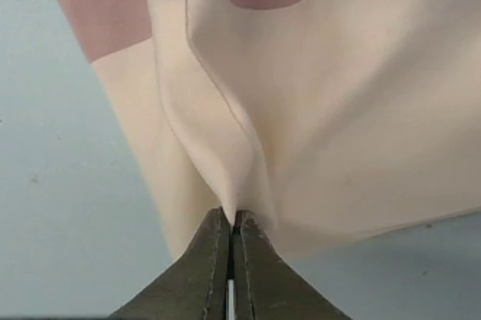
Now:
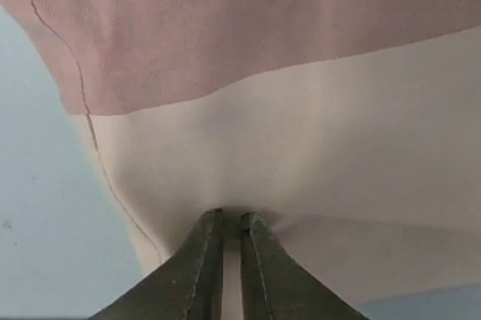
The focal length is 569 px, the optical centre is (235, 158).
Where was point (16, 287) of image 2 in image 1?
[37, 236]
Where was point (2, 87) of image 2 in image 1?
[44, 65]
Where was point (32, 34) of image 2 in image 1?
[69, 19]
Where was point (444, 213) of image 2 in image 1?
[384, 155]
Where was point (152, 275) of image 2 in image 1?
on the gripper
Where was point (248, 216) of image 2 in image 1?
moved
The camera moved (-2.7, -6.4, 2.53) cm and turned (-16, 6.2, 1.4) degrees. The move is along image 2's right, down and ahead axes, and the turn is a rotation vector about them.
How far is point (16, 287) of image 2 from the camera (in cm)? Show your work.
Match in image 1: (37, 236)
Lens distortion: small
Corrected for the turn = (37, 236) rotated by (16, -6.2, -1.4) degrees = (-35, 82)
Shift in y = 82 - 287 = -205 px
Pixels from centre = 82 - 158 = -76 px
Depth = (focal length * move down - pixels from centre * move ahead) / shift = (569 * (-6.4) - (-76) * 2.53) / (-205) = (-3641.6 - (-192.28)) / (-205) = -3449.32 / (-205) = 16.8 cm
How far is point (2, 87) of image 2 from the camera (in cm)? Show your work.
Match in image 1: (44, 65)
Lens distortion: small
Corrected for the turn = (44, 65) rotated by (16, -6.2, -1.4) degrees = (-54, -113)
Shift in y = -113 - 87 = -200 px
Pixels from centre = -113 - 158 = -271 px
Depth = (focal length * move down - pixels from centre * move ahead) / shift = (569 * (-6.4) - (-271) * 2.53) / (-200) = (-3641.6 - (-685.63)) / (-200) = -2955.97 / (-200) = 14.8 cm
